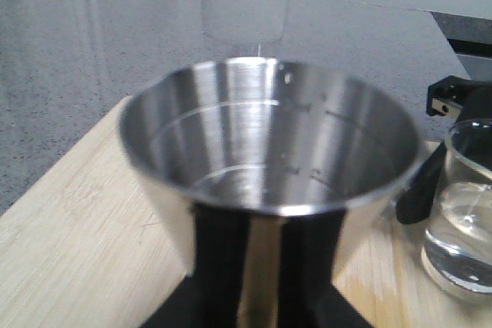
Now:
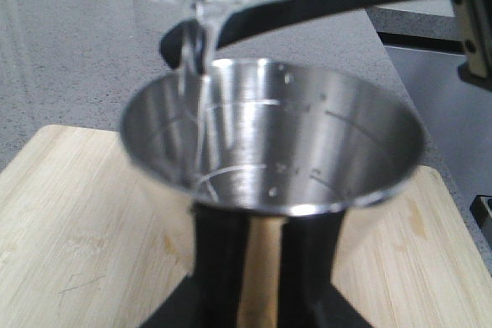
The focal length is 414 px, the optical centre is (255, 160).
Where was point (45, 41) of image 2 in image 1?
[127, 33]
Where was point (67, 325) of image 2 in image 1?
[147, 252]
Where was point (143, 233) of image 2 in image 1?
hidden
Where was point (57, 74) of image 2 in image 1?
[137, 59]
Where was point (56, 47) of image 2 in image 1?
[136, 38]
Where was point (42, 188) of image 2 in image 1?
hidden
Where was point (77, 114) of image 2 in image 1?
hidden
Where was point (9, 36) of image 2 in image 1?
[96, 27]
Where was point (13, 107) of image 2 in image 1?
[99, 83]
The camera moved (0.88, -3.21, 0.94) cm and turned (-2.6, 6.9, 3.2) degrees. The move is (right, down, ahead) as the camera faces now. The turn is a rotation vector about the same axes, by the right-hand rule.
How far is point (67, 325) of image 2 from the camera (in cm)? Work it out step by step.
In image 1: (147, 252)
Lens distortion: small
Without the rotation = (147, 252) rotated by (2.6, -6.9, -3.2) degrees = (98, 243)
Disparity in y = 243 - 325 = -82 px
Pixels from centre = 243 - 160 = 83 px
Depth = (focal length * move down - pixels from centre * move ahead) / disparity = (414 * (-3.21) - 83 * 0.94) / (-82) = (-1328.94 - 78.02) / (-82) = -1406.96 / (-82) = 17.2 cm
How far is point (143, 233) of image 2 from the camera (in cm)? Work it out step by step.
In image 1: hidden, so can't triangulate
Estimated depth ≈ 21.9 cm
